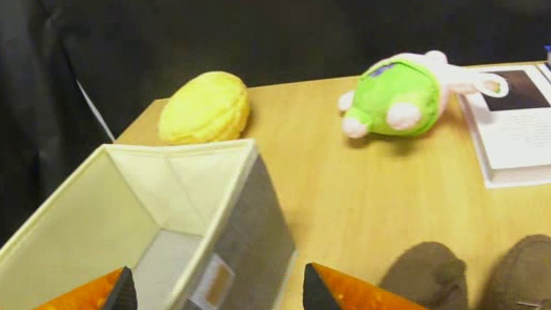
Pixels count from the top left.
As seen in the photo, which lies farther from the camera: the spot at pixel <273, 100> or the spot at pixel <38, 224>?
the spot at pixel <273, 100>
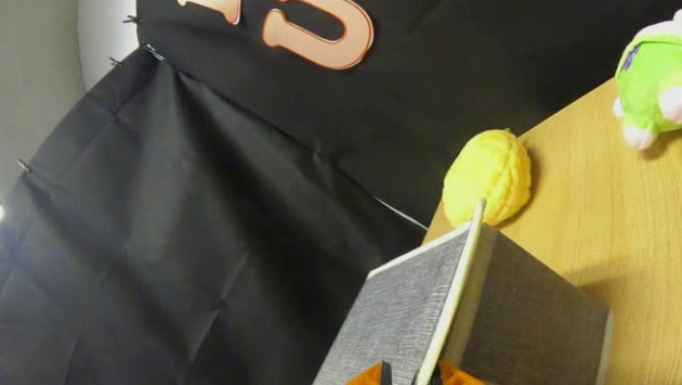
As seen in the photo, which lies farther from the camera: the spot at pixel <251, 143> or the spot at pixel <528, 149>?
the spot at pixel <251, 143>
